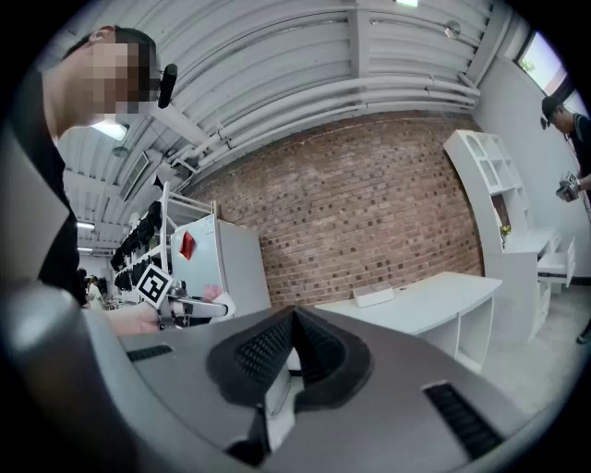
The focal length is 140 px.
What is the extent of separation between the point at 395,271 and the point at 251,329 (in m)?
1.274

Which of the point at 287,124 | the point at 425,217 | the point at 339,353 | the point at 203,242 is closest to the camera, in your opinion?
the point at 339,353

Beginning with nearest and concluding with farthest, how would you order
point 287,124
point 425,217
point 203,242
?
point 203,242
point 425,217
point 287,124

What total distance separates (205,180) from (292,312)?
2208 mm

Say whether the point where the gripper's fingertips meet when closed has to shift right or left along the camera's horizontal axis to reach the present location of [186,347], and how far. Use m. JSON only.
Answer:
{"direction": "left", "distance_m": 0.040}

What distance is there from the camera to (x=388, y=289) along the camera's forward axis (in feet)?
2.671

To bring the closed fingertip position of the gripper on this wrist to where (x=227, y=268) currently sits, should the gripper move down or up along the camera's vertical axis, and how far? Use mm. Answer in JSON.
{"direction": "down", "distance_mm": 135}

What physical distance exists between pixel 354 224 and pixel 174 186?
2.473 m

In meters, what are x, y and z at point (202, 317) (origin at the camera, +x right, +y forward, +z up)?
(-0.185, 0.218, -0.156)

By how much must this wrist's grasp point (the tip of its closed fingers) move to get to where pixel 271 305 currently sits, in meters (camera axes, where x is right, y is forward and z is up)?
(-0.238, 1.128, -0.594)

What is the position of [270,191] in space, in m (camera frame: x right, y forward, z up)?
(-0.282, 1.366, 0.467)

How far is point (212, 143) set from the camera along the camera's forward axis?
46.31 inches

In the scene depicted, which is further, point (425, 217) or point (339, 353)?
point (425, 217)

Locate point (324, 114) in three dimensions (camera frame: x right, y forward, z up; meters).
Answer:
(0.274, 1.134, 1.261)

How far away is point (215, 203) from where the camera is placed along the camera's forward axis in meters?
1.438

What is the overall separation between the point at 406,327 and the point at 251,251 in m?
1.115

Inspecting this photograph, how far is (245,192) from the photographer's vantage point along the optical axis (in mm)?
1447

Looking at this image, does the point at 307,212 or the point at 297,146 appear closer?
the point at 307,212

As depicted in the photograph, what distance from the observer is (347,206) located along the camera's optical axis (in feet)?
3.794

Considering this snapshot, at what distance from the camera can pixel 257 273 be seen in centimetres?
109.5

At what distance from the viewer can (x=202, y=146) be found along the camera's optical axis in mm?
1168

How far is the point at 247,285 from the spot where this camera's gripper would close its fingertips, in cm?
94.7

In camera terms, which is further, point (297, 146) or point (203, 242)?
point (297, 146)

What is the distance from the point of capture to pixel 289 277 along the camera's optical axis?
122.1cm

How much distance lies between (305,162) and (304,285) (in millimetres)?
1196

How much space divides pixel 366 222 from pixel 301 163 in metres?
0.847

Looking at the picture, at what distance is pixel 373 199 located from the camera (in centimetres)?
110.5
